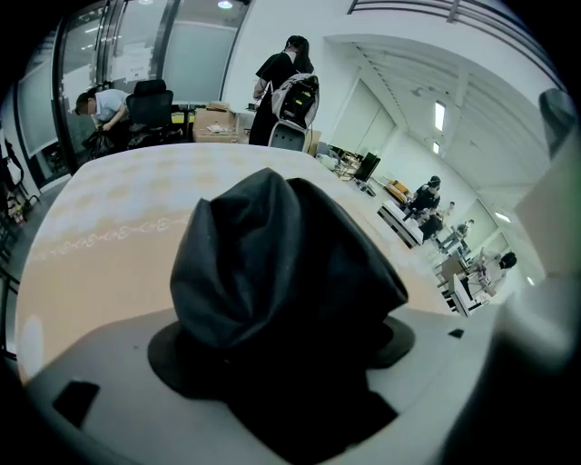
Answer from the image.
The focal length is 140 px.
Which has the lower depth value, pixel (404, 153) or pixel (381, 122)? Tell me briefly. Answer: That's pixel (381, 122).
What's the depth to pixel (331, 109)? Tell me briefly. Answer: The camera is 2.06 m from pixel (331, 109).
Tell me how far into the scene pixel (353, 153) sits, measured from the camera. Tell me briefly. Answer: I'd say 3.58 m.
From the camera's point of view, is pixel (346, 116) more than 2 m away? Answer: yes
